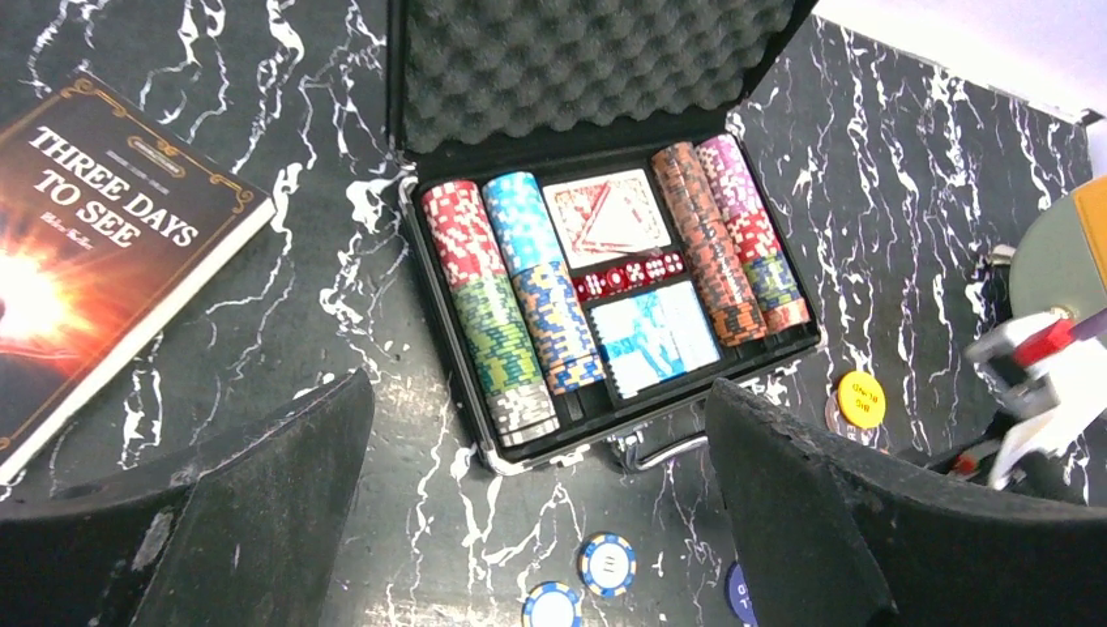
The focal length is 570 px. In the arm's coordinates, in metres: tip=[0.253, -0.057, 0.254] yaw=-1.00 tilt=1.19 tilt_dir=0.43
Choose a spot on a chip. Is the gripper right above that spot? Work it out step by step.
Chip: pixel (605, 564)
Where the gripper would land: (417, 444)
Offset right in the picture ~ 0.130 m
Offset up in the picture ~ -0.077 m
Picture right, in the arm's axes = (cos(yaw), sin(yaw)) = (cos(-1.00), sin(-1.00)) = (0.540, -0.841)
Picture up, in the arm's axes = (-sin(yaw), cos(yaw)) = (0.841, 0.540)
Move = offset right * picture right + offset up * picture up = 0.130 * (0.540, -0.841) + (-0.077) * (0.841, 0.540) = (0.005, -0.151) m
Goal = tip + move = (0.253, -0.057) + (0.005, -0.151) = (0.258, -0.208) m
Length of the move = sqrt(0.005**2 + (-0.151)**2) = 0.151 m
Lined up (within 0.02 m)? 0.151 >= 0.02, so no
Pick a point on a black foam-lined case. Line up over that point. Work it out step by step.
Black foam-lined case: pixel (551, 88)
Where the gripper would land: (417, 444)
Offset right in the picture ~ 0.063 m
Offset up in the picture ~ 0.229 m
Picture right, in the arm's axes = (cos(yaw), sin(yaw)) = (cos(-1.00), sin(-1.00)) = (0.540, -0.841)
Picture up, in the arm's axes = (-sin(yaw), cos(yaw)) = (0.841, 0.540)
Move = offset right * picture right + offset up * picture up = 0.063 * (0.540, -0.841) + 0.229 * (0.841, 0.540) = (0.227, 0.071) m
Goal = tip + move = (0.253, -0.057) + (0.227, 0.071) = (0.480, 0.014) m
Length of the move = sqrt(0.227**2 + 0.071**2) = 0.238 m
Lined up to begin with (within 0.02 m)? 0.238 >= 0.02, so no
